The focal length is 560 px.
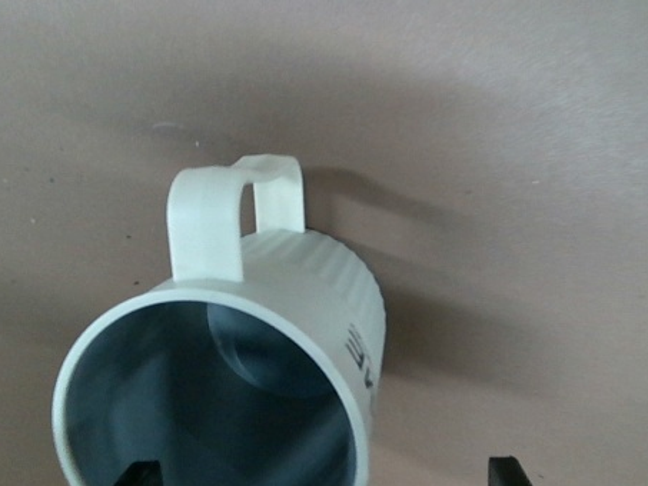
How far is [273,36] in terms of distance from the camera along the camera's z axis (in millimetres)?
206

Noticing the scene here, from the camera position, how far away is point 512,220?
204 millimetres

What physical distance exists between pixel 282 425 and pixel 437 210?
101 mm

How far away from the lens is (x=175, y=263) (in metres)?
0.145

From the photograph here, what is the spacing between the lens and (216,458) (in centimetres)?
18.8

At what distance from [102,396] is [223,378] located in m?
0.063

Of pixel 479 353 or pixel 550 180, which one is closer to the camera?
pixel 550 180

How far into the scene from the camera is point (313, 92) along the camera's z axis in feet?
0.681

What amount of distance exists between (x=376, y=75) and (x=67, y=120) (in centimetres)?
12.4

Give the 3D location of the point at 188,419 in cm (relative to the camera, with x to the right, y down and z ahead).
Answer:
(-4.7, 6.2, 19.4)

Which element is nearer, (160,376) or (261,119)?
(160,376)

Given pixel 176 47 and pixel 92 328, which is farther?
pixel 176 47

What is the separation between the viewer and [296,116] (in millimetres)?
211

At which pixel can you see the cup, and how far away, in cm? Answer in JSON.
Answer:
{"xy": [225, 420], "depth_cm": 20.5}

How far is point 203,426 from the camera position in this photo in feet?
0.647

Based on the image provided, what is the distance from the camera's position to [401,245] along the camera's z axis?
8.45 inches

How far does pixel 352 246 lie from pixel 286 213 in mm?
29

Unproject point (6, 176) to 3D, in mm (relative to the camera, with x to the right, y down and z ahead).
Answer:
(-131, -27, 239)
